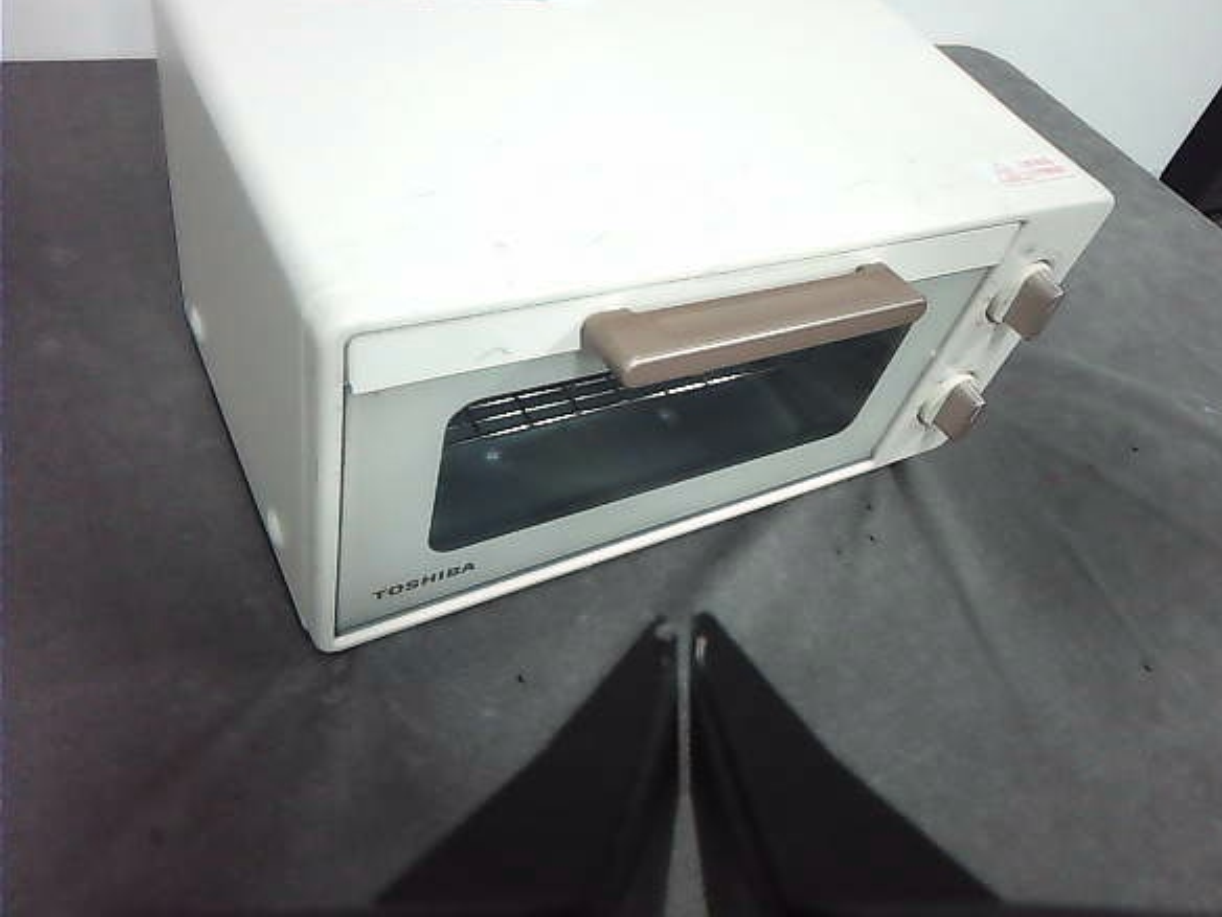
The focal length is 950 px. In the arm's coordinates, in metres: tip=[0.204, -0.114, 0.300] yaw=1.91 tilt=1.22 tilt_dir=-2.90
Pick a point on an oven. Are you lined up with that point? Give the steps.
Oven: at (630, 269)
Where the gripper would land if it went straight down: below the image
Error right in the image ≈ -0.004 m
Error up in the image ≈ 0.185 m
Image right, in the arm's axes = (cos(yaw), sin(yaw)) = (cos(1.91), sin(1.91)) = (-0.333, 0.943)
Image up, in the arm's axes = (-sin(yaw), cos(yaw)) = (-0.943, -0.333)
Move = error right × image right + error up × image up = -0.004 × (-0.333, 0.943) + 0.185 × (-0.943, -0.333) = (-0.173, -0.065) m
Target = tip + move = (0.204, -0.114) + (-0.173, -0.065) = (0.031, -0.179) m
Distance to move = √((-0.173)² + (-0.065)²) = 0.185 m
Lined up (within 0.02 m)? 0.185 ≥ 0.02, so no
